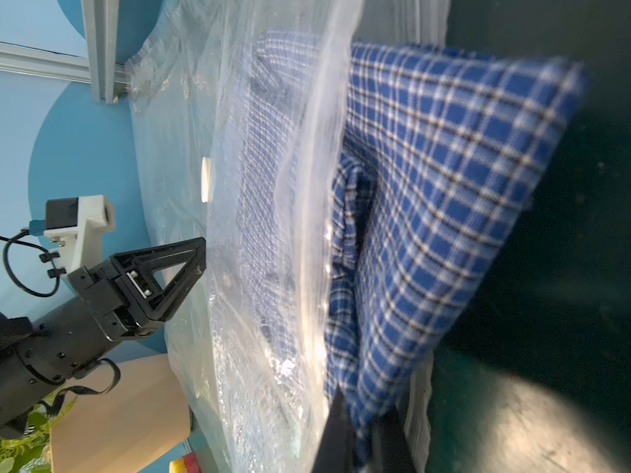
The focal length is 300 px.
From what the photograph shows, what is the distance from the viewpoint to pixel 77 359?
11.48 inches

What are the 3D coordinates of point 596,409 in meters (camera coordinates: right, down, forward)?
(0.071, 0.041, 0.068)

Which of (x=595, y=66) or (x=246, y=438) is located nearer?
(x=595, y=66)

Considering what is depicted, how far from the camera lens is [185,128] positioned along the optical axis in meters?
0.372

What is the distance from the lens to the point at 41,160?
0.602 metres

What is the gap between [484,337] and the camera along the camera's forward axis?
9.1 centimetres

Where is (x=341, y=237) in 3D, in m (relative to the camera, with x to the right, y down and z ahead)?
(0.008, 0.000, 0.088)

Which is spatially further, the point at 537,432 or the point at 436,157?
the point at 537,432

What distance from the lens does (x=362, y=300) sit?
0.083 metres

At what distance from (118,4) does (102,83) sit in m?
0.269

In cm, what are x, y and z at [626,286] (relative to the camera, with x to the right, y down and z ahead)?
(7.2, 1.1, 6.1)

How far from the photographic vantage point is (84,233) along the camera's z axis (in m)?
0.308

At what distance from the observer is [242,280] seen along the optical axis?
0.220 m

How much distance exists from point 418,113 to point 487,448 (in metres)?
0.102

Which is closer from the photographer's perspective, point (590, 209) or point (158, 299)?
point (590, 209)

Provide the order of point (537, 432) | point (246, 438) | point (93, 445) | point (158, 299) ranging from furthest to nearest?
1. point (93, 445)
2. point (158, 299)
3. point (246, 438)
4. point (537, 432)

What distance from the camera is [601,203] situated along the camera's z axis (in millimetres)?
64

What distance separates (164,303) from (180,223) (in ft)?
0.588

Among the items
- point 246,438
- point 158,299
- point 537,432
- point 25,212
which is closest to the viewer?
point 537,432

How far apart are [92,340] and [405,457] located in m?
0.315

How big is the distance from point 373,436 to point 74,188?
29.44 inches

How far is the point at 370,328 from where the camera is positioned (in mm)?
74
